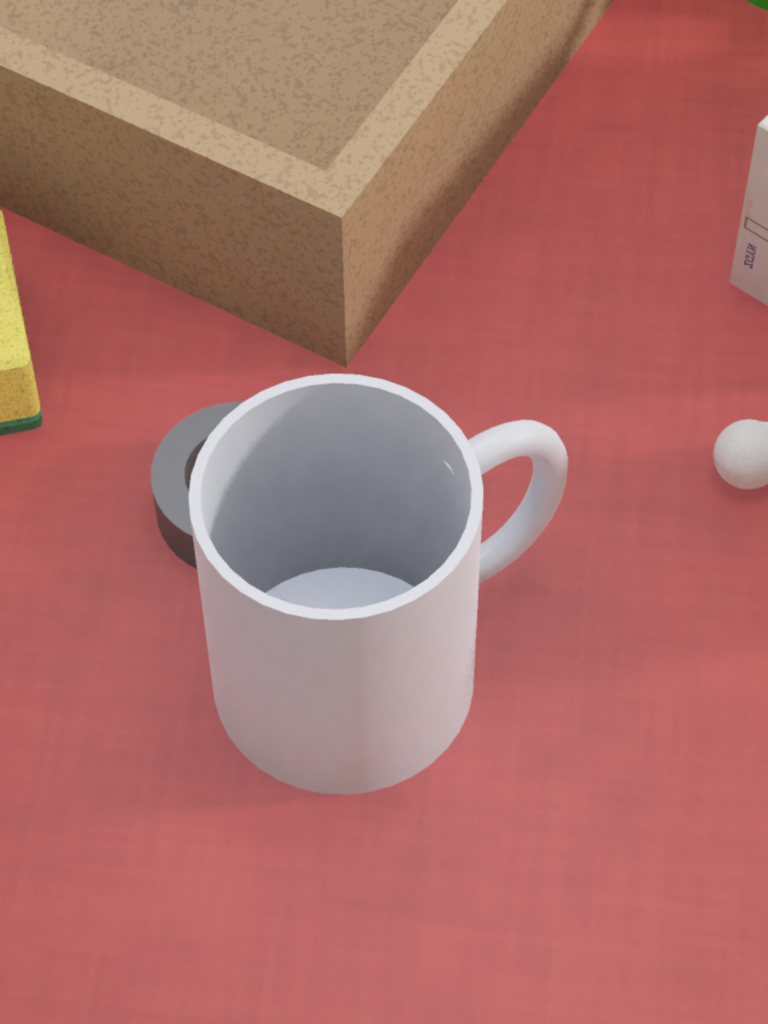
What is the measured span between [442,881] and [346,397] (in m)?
0.140

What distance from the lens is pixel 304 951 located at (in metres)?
0.685

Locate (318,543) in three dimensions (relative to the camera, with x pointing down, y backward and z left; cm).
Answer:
(0.9, -73.6, 2.0)

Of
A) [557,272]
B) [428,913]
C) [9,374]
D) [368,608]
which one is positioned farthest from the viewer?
[557,272]

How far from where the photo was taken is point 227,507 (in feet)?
2.255

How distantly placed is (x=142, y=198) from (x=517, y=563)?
0.547 ft

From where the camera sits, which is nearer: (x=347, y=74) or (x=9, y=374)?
(x=9, y=374)

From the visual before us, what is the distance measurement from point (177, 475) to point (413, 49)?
0.205 m

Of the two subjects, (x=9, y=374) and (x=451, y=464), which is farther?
(x=9, y=374)

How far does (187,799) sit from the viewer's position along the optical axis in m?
0.711

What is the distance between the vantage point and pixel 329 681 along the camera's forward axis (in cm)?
65.6

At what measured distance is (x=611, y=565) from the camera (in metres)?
0.753

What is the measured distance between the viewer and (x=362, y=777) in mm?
704

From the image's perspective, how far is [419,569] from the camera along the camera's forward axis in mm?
734

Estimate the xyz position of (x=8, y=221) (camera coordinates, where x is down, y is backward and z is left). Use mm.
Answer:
(-98, -829, 126)

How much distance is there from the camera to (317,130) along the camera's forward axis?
84.6 cm

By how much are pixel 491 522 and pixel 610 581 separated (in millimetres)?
42

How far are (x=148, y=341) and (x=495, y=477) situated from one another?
0.405 ft

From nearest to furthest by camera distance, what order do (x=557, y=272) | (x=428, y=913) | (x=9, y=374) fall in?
(x=428, y=913) < (x=9, y=374) < (x=557, y=272)

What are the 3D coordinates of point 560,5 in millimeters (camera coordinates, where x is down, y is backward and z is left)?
(-171, -831, -59)

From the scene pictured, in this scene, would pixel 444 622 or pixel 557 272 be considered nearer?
pixel 444 622

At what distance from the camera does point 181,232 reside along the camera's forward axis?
785 mm

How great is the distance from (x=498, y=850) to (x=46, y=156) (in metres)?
0.269
